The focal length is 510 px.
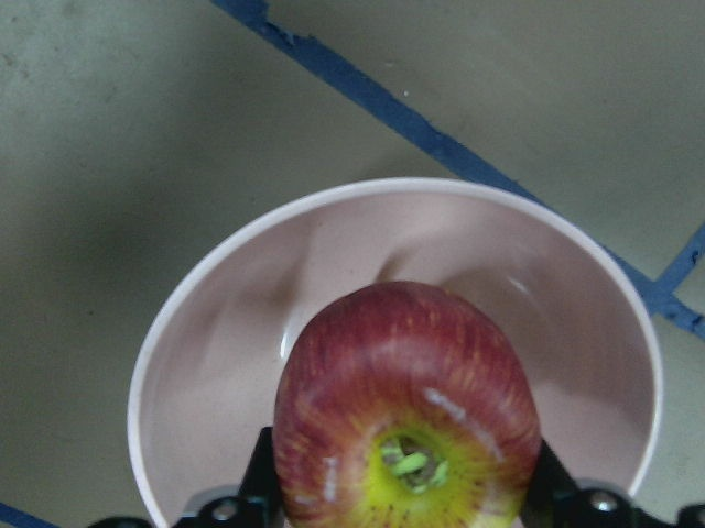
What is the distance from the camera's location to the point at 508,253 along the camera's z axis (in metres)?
0.19

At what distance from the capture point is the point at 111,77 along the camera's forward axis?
0.17 m

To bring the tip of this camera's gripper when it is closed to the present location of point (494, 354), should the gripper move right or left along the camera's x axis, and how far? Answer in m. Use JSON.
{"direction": "right", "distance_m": 0.022}

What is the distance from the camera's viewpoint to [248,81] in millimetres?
176

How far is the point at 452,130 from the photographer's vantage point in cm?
18.5

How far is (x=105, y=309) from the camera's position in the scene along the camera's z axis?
19.9cm

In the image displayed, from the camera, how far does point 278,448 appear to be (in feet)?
0.42

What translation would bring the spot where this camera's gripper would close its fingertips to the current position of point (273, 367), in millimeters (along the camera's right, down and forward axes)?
(-46, -15, 49)

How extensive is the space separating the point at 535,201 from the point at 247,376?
5.30 inches

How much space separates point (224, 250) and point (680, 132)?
6.74 inches

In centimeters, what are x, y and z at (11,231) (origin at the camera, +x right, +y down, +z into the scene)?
(-12.8, -1.2, 18.7)

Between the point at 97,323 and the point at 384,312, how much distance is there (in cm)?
13.0

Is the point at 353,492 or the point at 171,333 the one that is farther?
the point at 171,333

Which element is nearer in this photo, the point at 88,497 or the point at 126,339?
the point at 126,339

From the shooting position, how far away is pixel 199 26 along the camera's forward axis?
0.17m

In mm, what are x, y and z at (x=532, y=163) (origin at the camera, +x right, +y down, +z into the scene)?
(65, -37, 190)

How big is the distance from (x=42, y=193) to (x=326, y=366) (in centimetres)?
13.2

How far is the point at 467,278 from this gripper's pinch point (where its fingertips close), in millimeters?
72

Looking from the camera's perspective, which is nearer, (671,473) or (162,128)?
(162,128)

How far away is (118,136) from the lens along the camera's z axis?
0.18 meters

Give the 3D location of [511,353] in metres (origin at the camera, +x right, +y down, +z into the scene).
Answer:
(0.040, 0.024, 0.133)

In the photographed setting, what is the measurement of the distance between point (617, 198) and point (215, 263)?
153mm

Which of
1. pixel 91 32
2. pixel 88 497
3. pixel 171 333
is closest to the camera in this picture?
pixel 171 333

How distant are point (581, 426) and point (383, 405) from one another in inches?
3.54

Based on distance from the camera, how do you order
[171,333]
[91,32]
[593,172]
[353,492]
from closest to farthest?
[353,492], [171,333], [91,32], [593,172]

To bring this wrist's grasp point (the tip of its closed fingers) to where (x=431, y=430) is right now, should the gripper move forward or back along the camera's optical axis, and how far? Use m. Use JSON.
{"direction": "back", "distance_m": 0.036}

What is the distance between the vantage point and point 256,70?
17.5 centimetres
